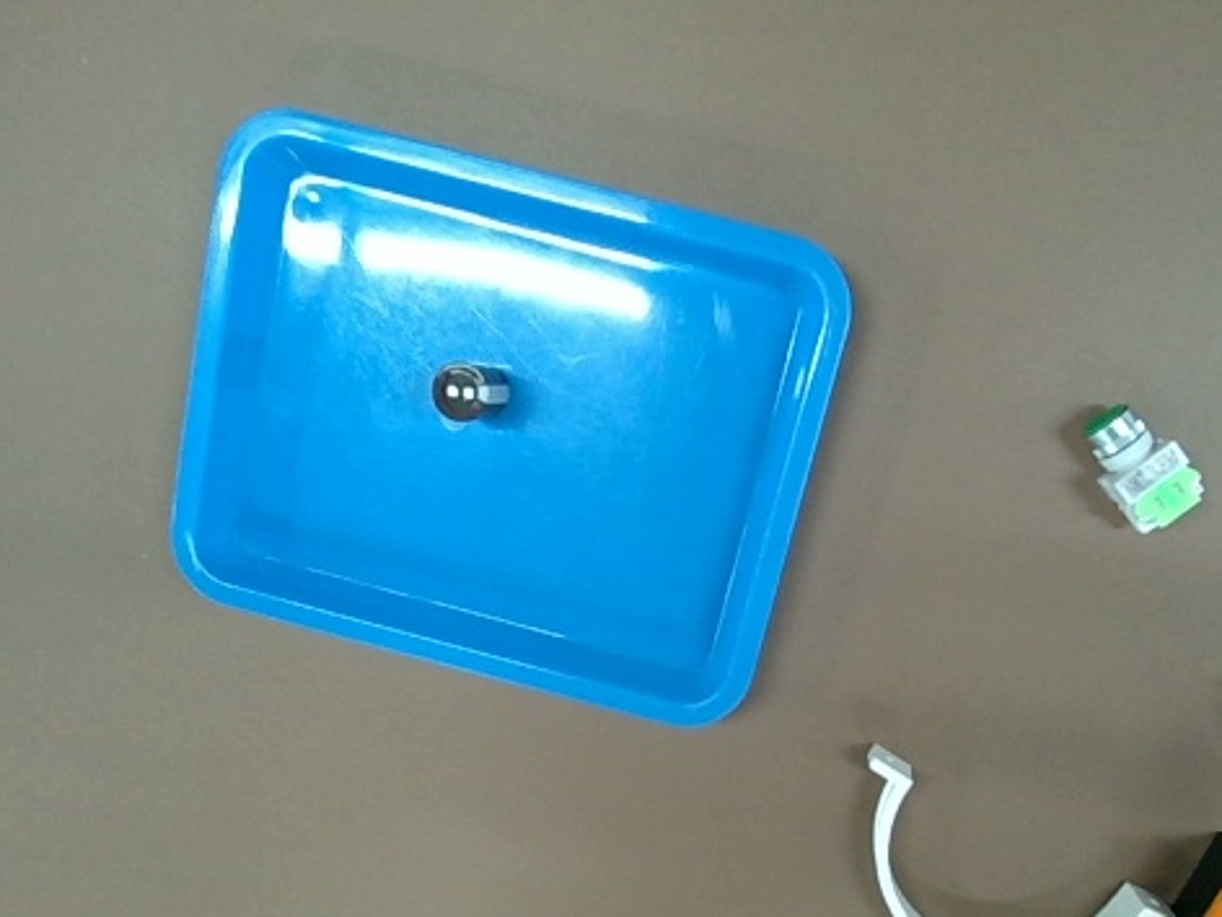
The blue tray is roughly 13.0 inches across.
